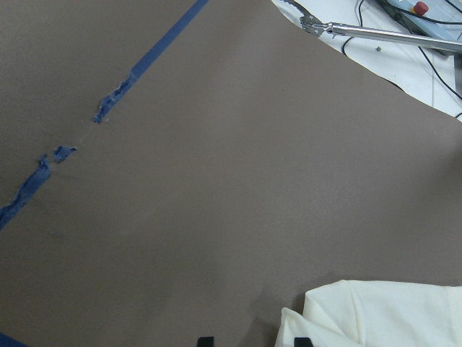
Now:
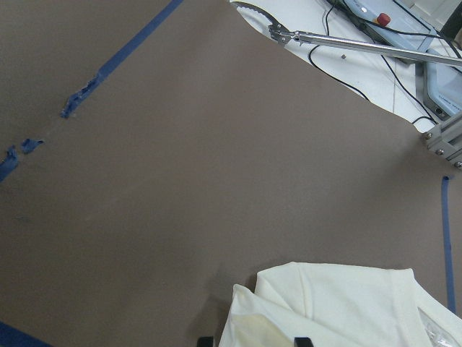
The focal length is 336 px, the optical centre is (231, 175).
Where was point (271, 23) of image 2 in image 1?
[302, 15]
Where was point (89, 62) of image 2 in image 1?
[120, 61]
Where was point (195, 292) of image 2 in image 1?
[240, 314]
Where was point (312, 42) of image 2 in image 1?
[346, 34]
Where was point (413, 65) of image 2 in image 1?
[451, 56]
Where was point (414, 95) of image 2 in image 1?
[454, 89]
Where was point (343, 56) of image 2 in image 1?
[378, 48]
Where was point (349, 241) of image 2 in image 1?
[401, 255]
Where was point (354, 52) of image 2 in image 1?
[389, 44]
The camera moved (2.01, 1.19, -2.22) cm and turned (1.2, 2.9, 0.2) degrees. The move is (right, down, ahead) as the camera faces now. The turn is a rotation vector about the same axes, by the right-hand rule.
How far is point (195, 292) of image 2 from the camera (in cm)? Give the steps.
Same point in image 1: (240, 314)
Lens distortion: small
Without the rotation = (240, 314) rotated by (-1.2, -2.9, -0.2) degrees = (223, 322)
Shift in y = 322 - 292 = 30 px
Pixels from centre = 322 - 175 = 147 px
Depth = (focal length * move down - pixels from centre * move ahead) / shift = (336 * 1.19 - 147 * (-2.22)) / 30 = (399.84 - (-326.34)) / 30 = 726.18 / 30 = 24.2 cm
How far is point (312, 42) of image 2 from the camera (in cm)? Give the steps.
Same point in image 1: (346, 34)
Lens distortion: small
Without the rotation = (346, 34) rotated by (-1.2, -2.9, -0.2) degrees = (326, 44)
Shift in x = 326 - 312 = 14 px
Pixels from centre = 326 - 231 = 95 px
Depth = (focal length * move right - pixels from centre * move ahead) / shift = (336 * 2.01 - 95 * (-2.22)) / 14 = (675.36 - (-210.9)) / 14 = 886.26 / 14 = 63.3 cm
